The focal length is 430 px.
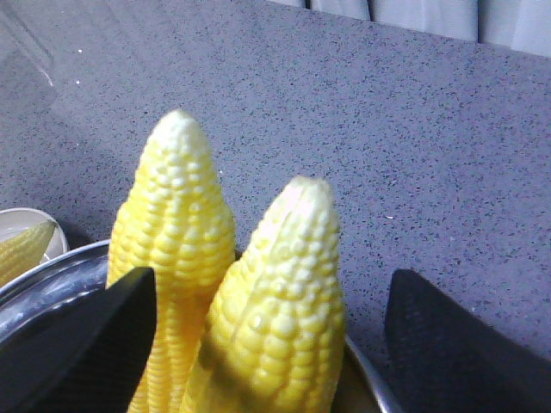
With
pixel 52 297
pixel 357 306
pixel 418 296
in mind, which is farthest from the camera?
pixel 357 306

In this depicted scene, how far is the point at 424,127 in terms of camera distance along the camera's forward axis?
356 millimetres

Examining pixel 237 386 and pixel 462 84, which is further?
pixel 462 84

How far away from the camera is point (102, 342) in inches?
3.34

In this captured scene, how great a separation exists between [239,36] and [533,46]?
313mm

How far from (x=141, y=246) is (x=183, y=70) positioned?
428 millimetres

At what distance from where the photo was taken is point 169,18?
0.60 meters

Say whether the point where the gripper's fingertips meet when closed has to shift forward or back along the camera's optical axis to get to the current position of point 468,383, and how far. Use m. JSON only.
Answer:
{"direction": "back", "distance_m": 0.043}

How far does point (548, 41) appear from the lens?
35.0 centimetres

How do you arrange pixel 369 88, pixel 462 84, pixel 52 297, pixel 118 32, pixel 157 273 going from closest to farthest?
1. pixel 157 273
2. pixel 52 297
3. pixel 462 84
4. pixel 369 88
5. pixel 118 32

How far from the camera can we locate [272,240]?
11.0 cm

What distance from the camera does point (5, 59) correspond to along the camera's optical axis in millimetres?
694

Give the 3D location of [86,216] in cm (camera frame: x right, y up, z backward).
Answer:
(-18.5, -2.3, -42.0)

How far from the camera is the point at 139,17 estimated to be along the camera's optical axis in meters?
0.63

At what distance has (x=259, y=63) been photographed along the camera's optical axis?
1.571ft

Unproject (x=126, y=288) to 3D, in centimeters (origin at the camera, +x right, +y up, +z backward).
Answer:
(-3.5, -2.2, -10.0)

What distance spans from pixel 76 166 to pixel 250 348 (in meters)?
0.42

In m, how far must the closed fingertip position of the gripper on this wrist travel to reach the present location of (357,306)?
0.18

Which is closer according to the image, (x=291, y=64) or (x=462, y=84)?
(x=462, y=84)

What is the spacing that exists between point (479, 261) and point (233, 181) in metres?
0.21

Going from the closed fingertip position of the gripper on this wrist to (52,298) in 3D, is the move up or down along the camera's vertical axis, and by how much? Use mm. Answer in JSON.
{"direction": "down", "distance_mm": 21}

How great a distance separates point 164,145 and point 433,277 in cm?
22.3

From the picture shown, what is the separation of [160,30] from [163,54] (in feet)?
0.20

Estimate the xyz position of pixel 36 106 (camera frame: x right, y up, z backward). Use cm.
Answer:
(-32.0, 11.7, -57.6)

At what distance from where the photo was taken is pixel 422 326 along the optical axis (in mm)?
98

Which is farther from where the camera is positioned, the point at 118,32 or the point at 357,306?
the point at 118,32

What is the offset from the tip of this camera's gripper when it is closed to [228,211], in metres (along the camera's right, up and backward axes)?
(-0.015, 0.024, -0.017)
